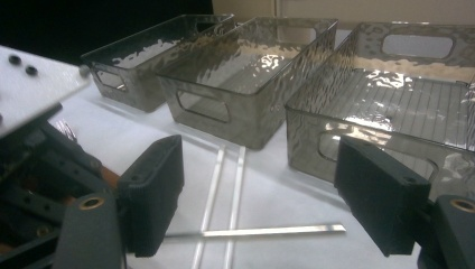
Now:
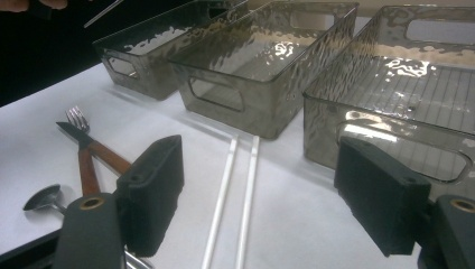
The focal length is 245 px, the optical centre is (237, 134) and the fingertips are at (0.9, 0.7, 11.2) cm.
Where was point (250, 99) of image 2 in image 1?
[236, 110]
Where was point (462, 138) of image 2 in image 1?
[432, 146]
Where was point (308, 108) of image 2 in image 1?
[290, 119]
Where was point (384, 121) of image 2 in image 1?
[361, 131]
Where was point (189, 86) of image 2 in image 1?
[177, 99]
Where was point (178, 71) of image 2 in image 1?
[166, 84]
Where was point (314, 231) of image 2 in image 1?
[298, 237]
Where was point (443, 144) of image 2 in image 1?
[413, 151]
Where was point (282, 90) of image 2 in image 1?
[267, 102]
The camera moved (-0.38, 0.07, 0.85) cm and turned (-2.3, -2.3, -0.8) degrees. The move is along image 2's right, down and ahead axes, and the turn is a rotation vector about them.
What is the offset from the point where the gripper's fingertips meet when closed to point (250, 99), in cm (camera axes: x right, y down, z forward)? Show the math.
Match in image 1: (236, 110)
Lens distortion: small
With the camera's turn undone = (236, 110) rotated by (2.3, 2.3, 0.8) degrees = (246, 100)
Parallax in x = 246 - 250 = -4 px, too small to triangulate
Depth: about 25.1 cm
Right of the camera = (x - centre x) * depth / focal length = (250 - 237) * 25.1 / 245 = 1.3 cm
Down from the camera = (y - centre y) * depth / focal length = (99 - 134) * 25.1 / 245 = -3.6 cm
From the fingertips = (right, down, depth) - fingertips = (1.3, -3.6, 25.1) - (0.9, 0.7, 11.2) = (0.4, -4.3, 13.9) cm
If I closed now, would that point be between the fingertips? no
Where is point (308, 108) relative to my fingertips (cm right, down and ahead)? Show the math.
Match in image 1: (290, 119)
Lens distortion: small
With the camera's turn undone = (290, 119) rotated by (2.3, 2.3, 0.8) degrees = (301, 110)
Parallax in x = 301 - 308 = -7 px, too small to triangulate
Depth: about 20.7 cm
Right of the camera = (x - centre x) * depth / focal length = (308 - 237) * 20.7 / 245 = 6.0 cm
Down from the camera = (y - centre y) * depth / focal length = (108 - 134) * 20.7 / 245 = -2.2 cm
From the fingertips = (right, down, depth) - fingertips = (6.0, -2.2, 20.7) - (0.9, 0.7, 11.2) = (5.1, -2.9, 9.5) cm
If I closed now, would that point be between the fingertips? no
